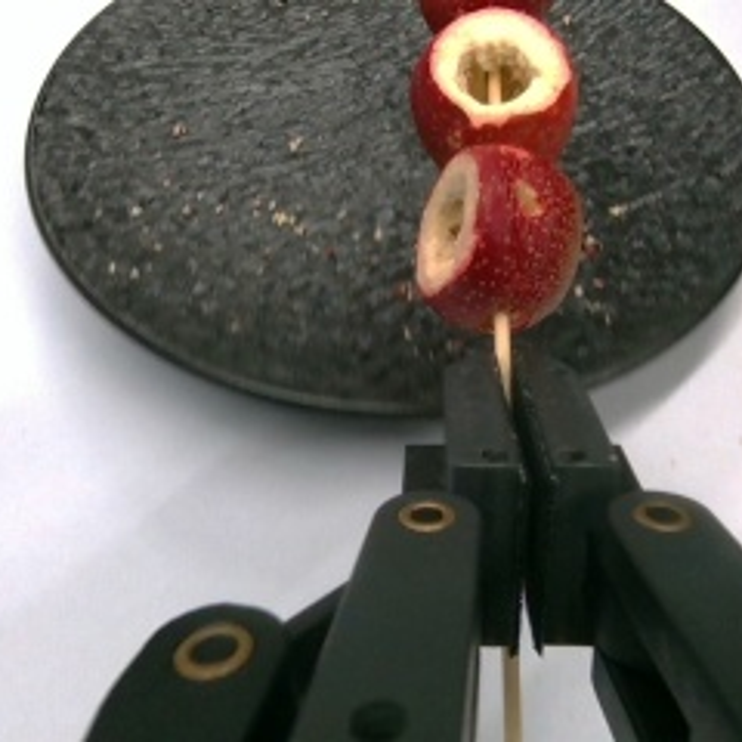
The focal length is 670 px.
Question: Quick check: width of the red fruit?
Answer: Width-wise, the red fruit comes in at 0.9 in.

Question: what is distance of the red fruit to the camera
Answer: In this image, the depth of the red fruit is roughly 3.4 in.

